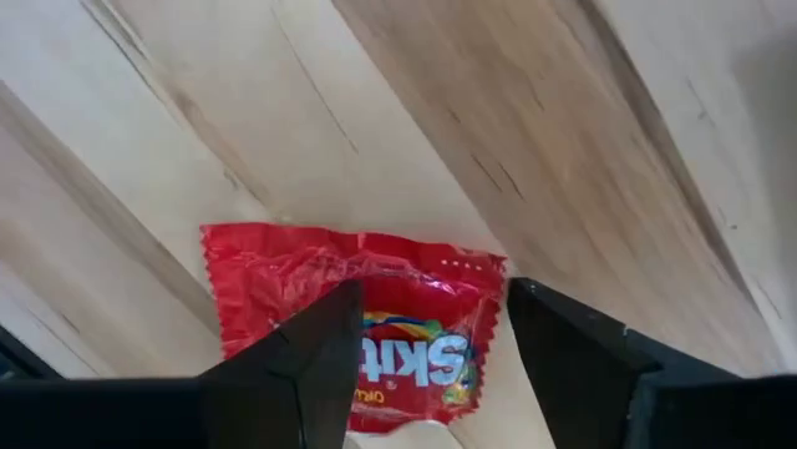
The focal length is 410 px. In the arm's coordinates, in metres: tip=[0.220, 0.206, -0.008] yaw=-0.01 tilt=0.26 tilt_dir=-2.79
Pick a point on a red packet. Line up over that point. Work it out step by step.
Red packet: pixel (432, 282)
Going straight down, the gripper lands at: (446, 293)
Offset right in the image ≈ -0.003 m
Offset up in the image ≈ 0.007 m
Image right, in the arm's axes = (cos(yaw), sin(yaw)) = (cos(-0.01), sin(-0.01)) = (1.000, -0.010)
Image up, in the arm's axes = (-sin(yaw), cos(yaw)) = (0.010, 1.000)
Move = offset right × image right + offset up × image up = -0.003 × (1.000, -0.010) + 0.007 × (0.010, 1.000) = (-0.003, 0.007) m
Goal = tip + move = (0.220, 0.206) + (-0.003, 0.007) = (0.217, 0.213) m
Distance to move = √((-0.003)² + 0.007²) = 0.008 m
Already lined up (within 0.02 m)? 0.008 < 0.02, so yes
